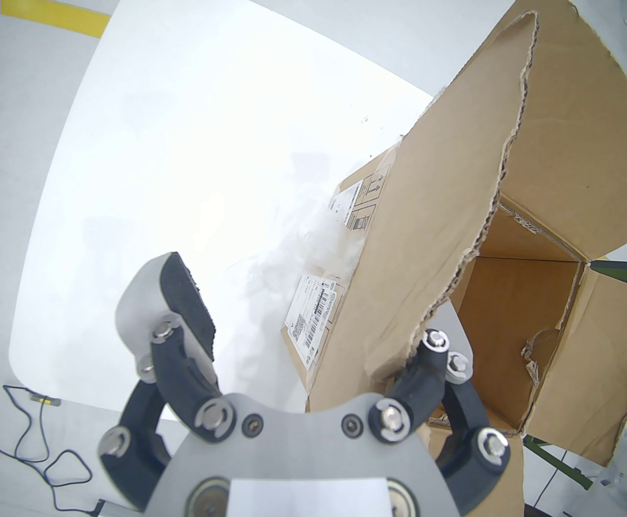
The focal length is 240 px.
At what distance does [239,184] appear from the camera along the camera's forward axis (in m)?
0.314

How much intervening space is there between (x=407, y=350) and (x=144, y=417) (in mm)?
92

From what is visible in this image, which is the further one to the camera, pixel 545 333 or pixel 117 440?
pixel 545 333

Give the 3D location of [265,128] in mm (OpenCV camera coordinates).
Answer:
(-55, -182, 317)

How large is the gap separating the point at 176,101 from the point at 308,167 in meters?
0.190

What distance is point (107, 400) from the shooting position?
289 mm

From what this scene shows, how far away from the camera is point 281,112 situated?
32.1 cm

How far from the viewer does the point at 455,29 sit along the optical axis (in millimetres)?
1105

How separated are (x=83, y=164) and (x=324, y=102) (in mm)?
326

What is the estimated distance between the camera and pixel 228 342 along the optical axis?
1.058 ft

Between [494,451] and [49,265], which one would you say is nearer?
[494,451]

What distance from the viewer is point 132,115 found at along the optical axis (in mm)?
277

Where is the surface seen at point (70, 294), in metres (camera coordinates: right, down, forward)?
(-0.291, 0.042, 0.273)

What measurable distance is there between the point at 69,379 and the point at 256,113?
1.399 ft

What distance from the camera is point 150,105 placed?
281 mm

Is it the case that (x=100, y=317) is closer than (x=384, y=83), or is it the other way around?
(x=100, y=317)

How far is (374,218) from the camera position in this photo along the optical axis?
186mm
